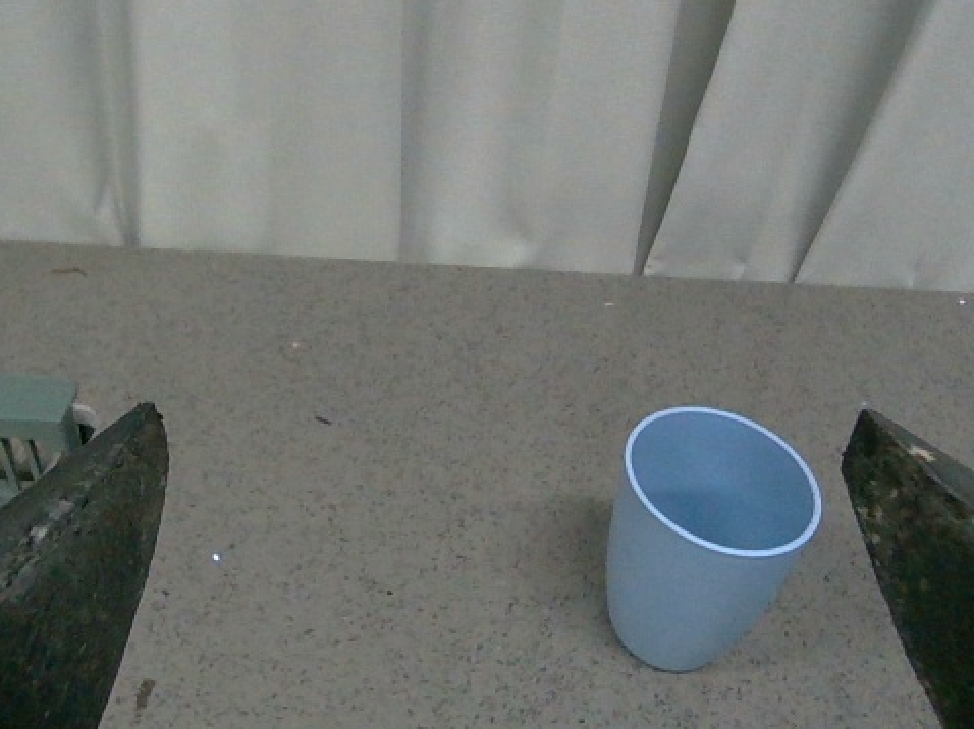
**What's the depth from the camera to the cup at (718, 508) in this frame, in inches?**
14.9 inches.

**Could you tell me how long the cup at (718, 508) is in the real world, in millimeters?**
116 millimeters.

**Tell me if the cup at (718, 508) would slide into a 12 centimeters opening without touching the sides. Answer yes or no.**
Yes.

